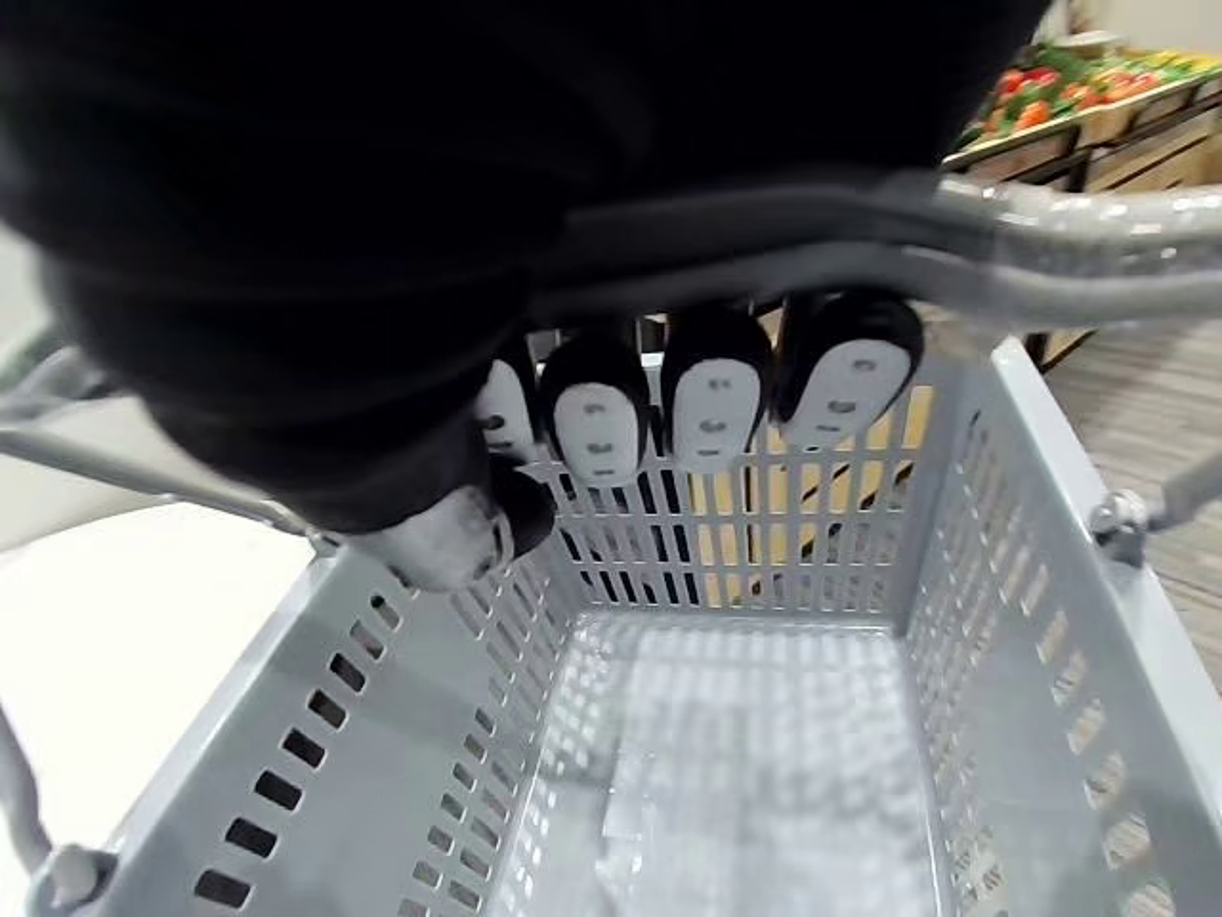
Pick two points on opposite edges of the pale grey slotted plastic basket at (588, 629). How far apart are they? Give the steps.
Actual span ≈ 23.4 cm
Edge pixels: (264, 629), (1180, 629)
Span in pixels = 1180 - 264 = 916 px
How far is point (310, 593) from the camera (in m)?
0.198
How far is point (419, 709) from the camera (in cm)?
24.4
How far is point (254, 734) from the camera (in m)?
0.169
